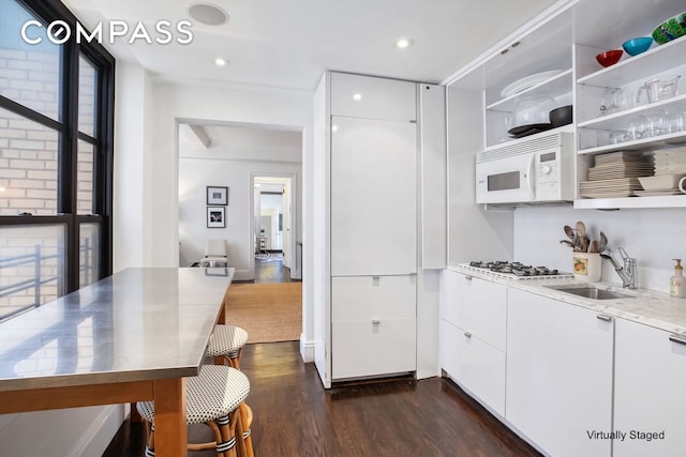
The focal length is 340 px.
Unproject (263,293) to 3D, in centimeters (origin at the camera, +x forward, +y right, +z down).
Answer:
(561, -132, 108)

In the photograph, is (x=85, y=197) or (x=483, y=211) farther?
(x=483, y=211)

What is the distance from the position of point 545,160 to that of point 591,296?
32.8 inches

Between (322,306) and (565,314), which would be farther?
(322,306)

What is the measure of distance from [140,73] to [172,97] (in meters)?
0.31

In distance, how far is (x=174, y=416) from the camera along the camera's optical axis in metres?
0.85

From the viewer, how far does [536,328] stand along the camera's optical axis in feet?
5.89

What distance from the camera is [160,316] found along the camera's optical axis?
1.16 m

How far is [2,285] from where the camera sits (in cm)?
144

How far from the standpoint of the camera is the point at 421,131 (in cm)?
266

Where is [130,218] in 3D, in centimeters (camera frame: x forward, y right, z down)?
(242, -152, -7)

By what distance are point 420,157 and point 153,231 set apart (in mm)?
2219

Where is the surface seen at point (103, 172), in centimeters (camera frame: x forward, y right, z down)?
(235, -166, -39)

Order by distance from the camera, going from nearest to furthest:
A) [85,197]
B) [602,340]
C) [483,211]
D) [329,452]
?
[602,340] → [329,452] → [85,197] → [483,211]

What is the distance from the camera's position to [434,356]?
108 inches

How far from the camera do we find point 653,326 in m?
1.27

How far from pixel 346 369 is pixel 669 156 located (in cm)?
225

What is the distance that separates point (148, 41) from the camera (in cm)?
210

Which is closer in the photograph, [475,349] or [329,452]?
[329,452]

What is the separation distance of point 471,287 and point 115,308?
2.07 meters

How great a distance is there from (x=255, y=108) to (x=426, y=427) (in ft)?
8.96

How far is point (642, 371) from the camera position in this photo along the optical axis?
4.27 ft

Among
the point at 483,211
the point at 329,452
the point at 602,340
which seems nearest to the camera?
the point at 602,340
